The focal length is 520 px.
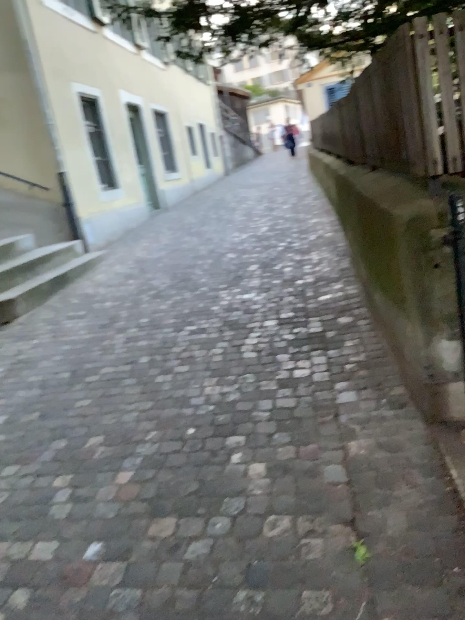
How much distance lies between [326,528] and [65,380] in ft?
6.85

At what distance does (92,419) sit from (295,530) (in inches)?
54.7

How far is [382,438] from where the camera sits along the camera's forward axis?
2188 millimetres

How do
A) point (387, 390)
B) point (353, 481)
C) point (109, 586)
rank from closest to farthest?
point (109, 586), point (353, 481), point (387, 390)

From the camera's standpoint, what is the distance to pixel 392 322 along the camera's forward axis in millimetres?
2535

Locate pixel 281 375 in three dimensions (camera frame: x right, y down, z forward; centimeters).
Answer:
(28, 41, 292)

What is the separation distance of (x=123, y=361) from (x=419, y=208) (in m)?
2.18

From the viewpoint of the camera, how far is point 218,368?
10.3 ft

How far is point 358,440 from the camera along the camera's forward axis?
7.25ft

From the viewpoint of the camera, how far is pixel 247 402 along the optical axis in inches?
107

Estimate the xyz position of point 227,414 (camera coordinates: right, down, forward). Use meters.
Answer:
(-0.02, 0.56, 2.62)

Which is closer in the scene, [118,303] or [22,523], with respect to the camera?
[22,523]

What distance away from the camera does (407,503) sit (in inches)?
71.6

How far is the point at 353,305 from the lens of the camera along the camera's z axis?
3.68 meters

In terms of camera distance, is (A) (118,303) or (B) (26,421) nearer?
(B) (26,421)

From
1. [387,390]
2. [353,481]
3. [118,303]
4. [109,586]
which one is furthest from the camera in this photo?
[118,303]

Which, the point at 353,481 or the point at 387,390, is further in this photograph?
the point at 387,390

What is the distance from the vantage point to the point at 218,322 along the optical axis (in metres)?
3.87

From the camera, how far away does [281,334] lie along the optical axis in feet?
11.4

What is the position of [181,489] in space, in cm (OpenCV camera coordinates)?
(-20, 76, 211)

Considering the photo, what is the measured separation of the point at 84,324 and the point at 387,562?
327 centimetres

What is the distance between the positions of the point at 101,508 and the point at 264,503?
658 mm

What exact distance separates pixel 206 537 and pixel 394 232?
1.41 meters
